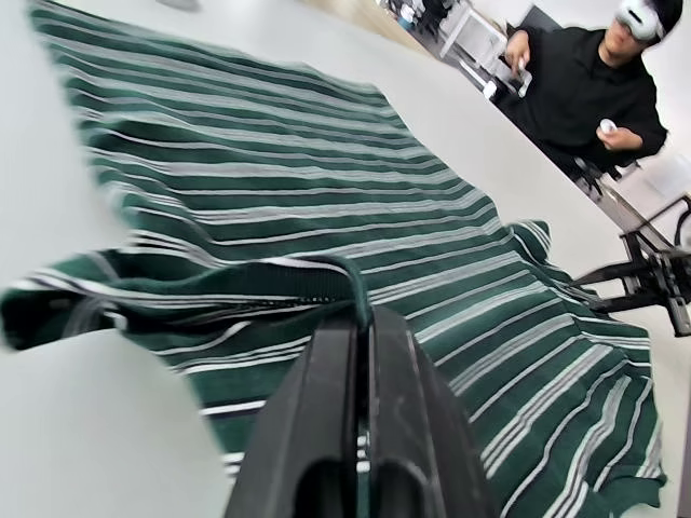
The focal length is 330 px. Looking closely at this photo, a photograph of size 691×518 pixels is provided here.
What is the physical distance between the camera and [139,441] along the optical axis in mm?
116

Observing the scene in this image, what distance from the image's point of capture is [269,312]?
119 millimetres

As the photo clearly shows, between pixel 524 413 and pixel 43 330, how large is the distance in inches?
9.20

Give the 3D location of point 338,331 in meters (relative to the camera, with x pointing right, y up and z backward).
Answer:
(-0.003, -0.012, -0.076)

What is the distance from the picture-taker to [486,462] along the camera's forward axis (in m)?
0.17

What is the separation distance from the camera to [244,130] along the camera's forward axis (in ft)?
0.81

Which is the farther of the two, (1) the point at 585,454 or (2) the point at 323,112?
(2) the point at 323,112

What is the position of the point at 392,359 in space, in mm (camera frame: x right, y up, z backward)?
(8, -16, -68)

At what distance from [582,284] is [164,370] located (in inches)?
15.25

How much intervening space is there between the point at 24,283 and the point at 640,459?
1.134 feet

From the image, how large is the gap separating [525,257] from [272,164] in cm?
26.3

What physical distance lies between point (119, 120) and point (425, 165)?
28.8cm

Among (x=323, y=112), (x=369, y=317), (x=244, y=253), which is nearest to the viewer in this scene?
(x=369, y=317)

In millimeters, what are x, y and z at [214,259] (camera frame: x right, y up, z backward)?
(-68, 11, -159)

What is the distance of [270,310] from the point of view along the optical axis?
0.12 m

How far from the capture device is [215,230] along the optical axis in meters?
0.18

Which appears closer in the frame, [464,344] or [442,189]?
[464,344]

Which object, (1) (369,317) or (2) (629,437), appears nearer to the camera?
(1) (369,317)

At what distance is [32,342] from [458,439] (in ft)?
0.38

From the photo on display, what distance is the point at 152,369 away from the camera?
12.9cm

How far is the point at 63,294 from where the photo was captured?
0.300 ft

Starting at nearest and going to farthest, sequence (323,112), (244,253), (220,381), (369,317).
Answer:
1. (369,317)
2. (220,381)
3. (244,253)
4. (323,112)

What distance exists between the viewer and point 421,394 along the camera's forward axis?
61 mm
